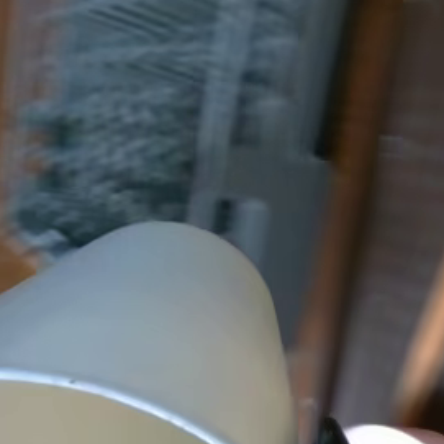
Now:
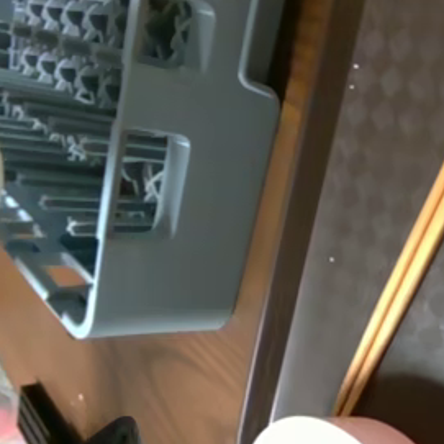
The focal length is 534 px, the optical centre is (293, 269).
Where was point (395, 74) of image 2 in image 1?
[426, 146]
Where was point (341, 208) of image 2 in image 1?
[386, 256]
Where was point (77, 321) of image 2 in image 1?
hidden
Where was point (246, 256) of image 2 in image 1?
[302, 303]
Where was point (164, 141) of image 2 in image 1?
[236, 207]
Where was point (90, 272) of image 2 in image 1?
hidden
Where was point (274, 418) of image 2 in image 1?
out of view
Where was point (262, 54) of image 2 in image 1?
[314, 135]
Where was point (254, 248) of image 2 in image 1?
[309, 295]
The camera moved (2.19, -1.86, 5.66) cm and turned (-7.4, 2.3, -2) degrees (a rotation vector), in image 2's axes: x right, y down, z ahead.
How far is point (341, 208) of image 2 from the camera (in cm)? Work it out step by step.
Same point in image 1: (386, 256)
Lens distortion: small
Corrected for the turn = (386, 256) rotated by (7.4, -2.3, 2) degrees = (367, 190)
Disparity in x = 367 - 341 = 26 px
Pixels from centre = 367 - 293 = 74 px
Depth = (focal length · move right - pixels from centre · move ahead) / disparity = (534 · 2.19 - 74 · 5.66) / 26 = (1169.46 - 418.84) / 26 = 750.62 / 26 = 28.9 cm
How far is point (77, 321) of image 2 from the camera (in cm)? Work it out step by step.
Same point in image 1: hidden, so can't triangulate
Depth ≈ 32.9 cm
